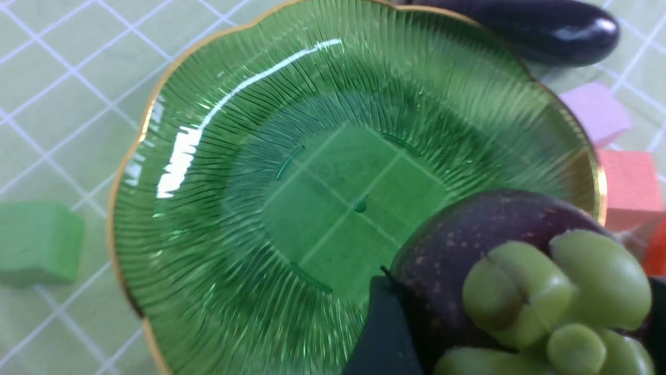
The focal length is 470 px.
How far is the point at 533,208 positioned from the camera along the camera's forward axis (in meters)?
0.11

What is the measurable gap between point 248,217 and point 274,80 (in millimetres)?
81

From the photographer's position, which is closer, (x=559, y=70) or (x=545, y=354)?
(x=545, y=354)

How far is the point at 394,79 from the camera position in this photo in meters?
0.28

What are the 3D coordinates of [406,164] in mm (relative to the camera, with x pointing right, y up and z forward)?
(41, 17, 277)

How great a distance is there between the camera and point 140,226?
22.8 centimetres

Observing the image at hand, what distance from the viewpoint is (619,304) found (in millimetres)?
88

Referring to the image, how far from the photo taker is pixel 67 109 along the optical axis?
302 mm

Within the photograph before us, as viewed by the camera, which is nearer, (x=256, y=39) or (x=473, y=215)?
(x=473, y=215)

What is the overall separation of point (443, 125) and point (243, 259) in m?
0.14

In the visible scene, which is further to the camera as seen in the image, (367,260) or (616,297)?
(367,260)

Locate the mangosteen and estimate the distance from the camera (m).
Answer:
[499, 261], 0.095 m

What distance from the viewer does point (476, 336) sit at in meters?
0.09

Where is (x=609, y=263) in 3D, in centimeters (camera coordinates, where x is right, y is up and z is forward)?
(5.2, -1.3, 9.1)

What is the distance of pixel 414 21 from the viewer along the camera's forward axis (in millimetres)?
264

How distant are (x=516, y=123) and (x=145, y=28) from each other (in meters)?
0.26

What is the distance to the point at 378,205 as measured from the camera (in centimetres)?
26.7

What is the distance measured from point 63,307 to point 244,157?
0.406ft
